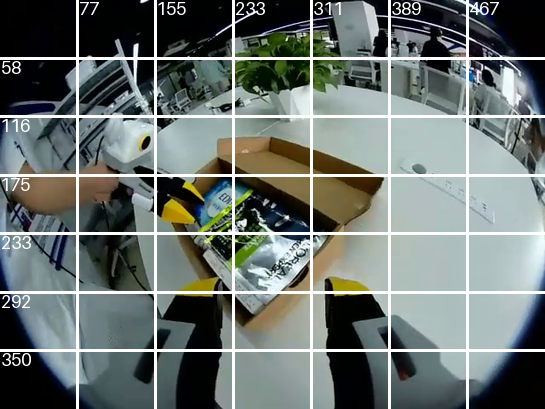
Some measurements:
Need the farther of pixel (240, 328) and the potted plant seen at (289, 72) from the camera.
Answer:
potted plant seen at (289, 72)
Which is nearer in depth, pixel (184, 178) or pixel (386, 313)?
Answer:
pixel (386, 313)
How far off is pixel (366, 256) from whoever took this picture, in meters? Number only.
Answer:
0.240
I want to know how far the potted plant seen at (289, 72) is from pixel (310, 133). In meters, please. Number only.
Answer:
0.207
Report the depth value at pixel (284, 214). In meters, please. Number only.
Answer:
0.257
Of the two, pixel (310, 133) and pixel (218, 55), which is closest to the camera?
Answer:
pixel (310, 133)
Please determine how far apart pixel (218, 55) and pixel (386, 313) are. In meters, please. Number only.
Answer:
7.282
